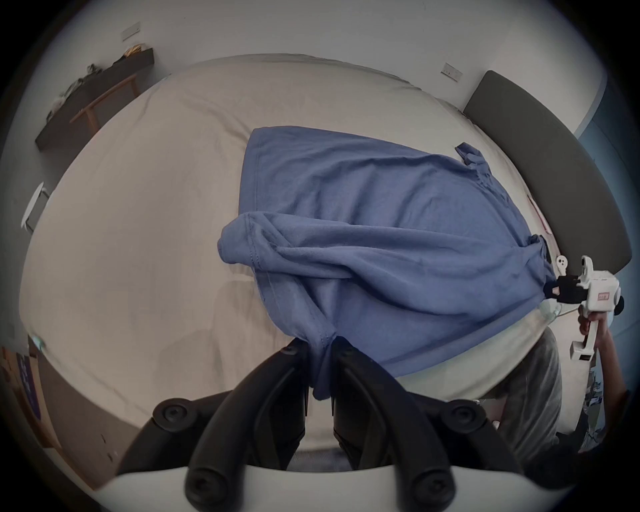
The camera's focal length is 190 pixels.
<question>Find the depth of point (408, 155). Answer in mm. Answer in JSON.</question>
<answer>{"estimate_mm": 296}</answer>
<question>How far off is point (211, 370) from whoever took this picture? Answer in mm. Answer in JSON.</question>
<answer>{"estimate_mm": 128}</answer>
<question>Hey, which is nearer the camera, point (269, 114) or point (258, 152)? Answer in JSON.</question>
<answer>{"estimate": "point (258, 152)"}</answer>
